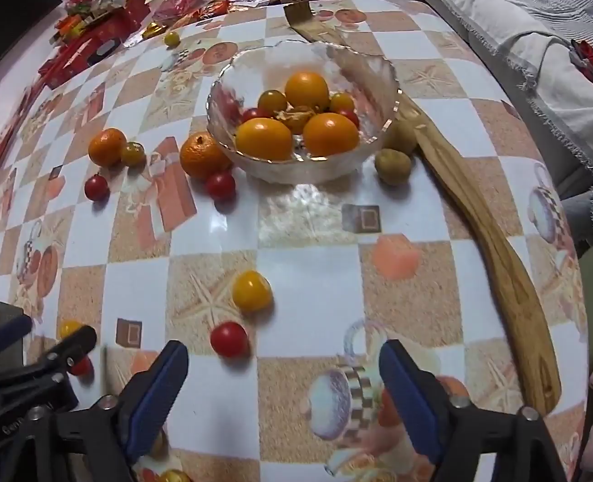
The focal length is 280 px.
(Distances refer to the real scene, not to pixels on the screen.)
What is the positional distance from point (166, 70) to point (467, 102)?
1.067 ft

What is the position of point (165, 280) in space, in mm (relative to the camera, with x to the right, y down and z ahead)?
(-88, 25, 173)

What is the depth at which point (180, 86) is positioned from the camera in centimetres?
24.8

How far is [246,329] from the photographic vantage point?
157 mm

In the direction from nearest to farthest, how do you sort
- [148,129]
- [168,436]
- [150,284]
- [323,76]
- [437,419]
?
1. [437,419]
2. [168,436]
3. [150,284]
4. [323,76]
5. [148,129]

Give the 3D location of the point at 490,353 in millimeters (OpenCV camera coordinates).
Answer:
(123, 66, 134)

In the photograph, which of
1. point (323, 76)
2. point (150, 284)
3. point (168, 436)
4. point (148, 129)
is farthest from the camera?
point (148, 129)

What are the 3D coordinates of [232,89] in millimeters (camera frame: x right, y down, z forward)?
(-46, -114, 183)

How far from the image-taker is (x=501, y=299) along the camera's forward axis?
0.136 metres

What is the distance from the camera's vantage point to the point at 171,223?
0.188m

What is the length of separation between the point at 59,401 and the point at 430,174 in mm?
265

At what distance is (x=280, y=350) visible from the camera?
0.151 meters

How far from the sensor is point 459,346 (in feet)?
0.457

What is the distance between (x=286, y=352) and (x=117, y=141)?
0.226m

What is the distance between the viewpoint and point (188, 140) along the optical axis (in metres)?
0.178

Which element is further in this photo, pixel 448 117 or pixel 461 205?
pixel 448 117

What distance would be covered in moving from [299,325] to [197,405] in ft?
0.267

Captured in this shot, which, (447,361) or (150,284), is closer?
(447,361)

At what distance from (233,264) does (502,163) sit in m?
0.215

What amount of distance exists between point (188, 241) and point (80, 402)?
16.4cm

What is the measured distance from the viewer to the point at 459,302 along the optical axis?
0.487ft

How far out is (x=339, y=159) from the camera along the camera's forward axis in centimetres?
14.0

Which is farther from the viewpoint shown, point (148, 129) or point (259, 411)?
point (148, 129)
